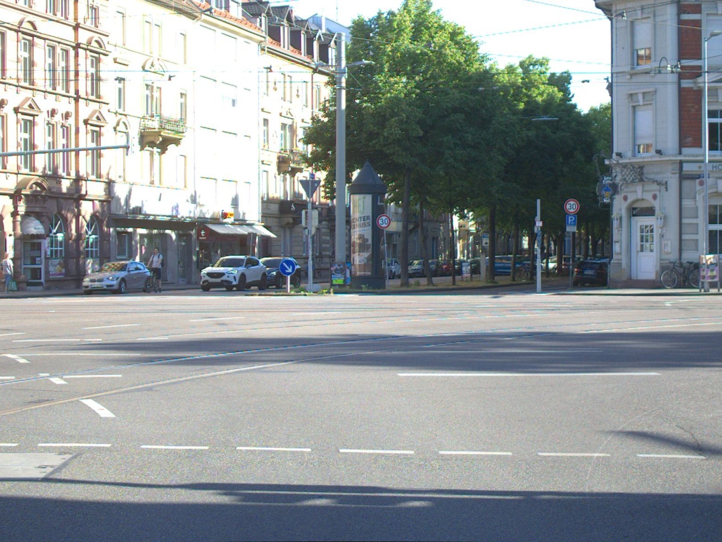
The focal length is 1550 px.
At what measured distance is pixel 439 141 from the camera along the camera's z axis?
71620 millimetres

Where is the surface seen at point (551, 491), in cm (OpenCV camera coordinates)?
(116, 133, 944)

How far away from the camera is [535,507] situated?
29.1ft

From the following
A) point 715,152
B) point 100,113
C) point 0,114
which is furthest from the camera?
point 100,113

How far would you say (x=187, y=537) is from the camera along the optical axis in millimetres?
7802

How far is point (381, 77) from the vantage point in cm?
6859

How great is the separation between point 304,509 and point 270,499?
32 cm

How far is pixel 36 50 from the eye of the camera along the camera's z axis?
6824 centimetres

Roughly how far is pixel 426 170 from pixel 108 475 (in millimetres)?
61489

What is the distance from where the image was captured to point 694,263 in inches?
2269

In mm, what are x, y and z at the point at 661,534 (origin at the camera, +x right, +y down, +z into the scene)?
(1579, 1372, 8146)

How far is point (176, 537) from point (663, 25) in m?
53.4

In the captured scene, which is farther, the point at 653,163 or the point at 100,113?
the point at 100,113

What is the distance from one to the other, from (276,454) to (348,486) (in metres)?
1.49

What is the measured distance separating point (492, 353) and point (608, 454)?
8.94 m

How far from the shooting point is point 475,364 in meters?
18.6

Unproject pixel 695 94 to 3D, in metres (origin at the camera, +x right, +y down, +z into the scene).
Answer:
(12.41, -6.52, 57.62)

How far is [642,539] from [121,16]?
7092 cm

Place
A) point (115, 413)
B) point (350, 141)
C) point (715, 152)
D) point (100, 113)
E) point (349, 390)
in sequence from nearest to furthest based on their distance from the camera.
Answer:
point (115, 413), point (349, 390), point (715, 152), point (350, 141), point (100, 113)

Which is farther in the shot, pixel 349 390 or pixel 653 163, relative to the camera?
pixel 653 163

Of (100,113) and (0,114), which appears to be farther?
(100,113)

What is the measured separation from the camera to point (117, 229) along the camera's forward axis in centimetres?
7600

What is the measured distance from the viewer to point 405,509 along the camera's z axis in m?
8.71
